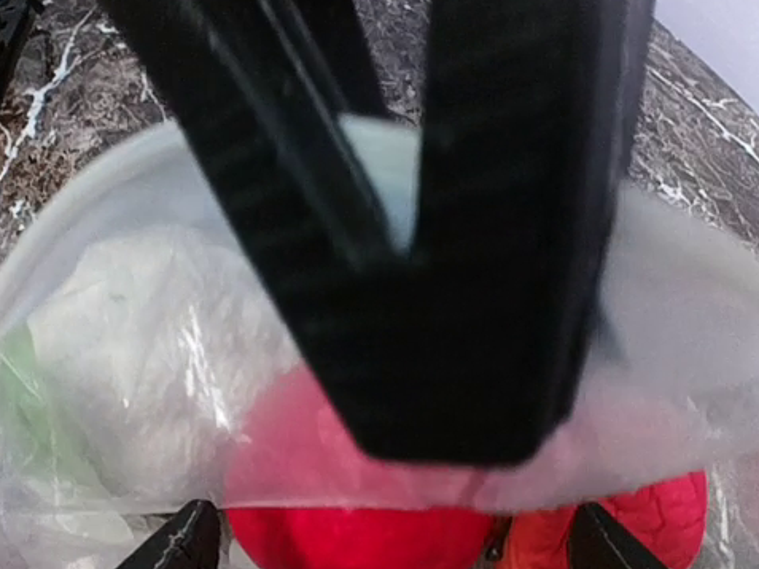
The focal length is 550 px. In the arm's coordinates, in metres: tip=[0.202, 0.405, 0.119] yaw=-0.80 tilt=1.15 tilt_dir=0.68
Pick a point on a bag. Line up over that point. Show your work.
Bag: pixel (16, 495)
Going straight down, the gripper lands at: (394, 533)
Error right in the picture ≈ -0.133 m
Error up in the picture ≈ 0.015 m
Picture right, in the arm's axes = (cos(yaw), sin(yaw)) = (cos(-0.80), sin(-0.80)) = (0.697, -0.717)
Picture up, in the arm's axes = (-sin(yaw), cos(yaw)) = (0.717, 0.697)
Move = error right × picture right + error up × picture up = -0.133 × (0.697, -0.717) + 0.015 × (0.717, 0.697) = (-0.082, 0.106) m
Target = tip + move = (0.202, 0.405) + (-0.082, 0.106) = (0.120, 0.511) m
Length of the move = √((-0.082)² + 0.106²) = 0.134 m
Lined up before moving (within 0.02 m)? 0.134 ≥ 0.02, so no
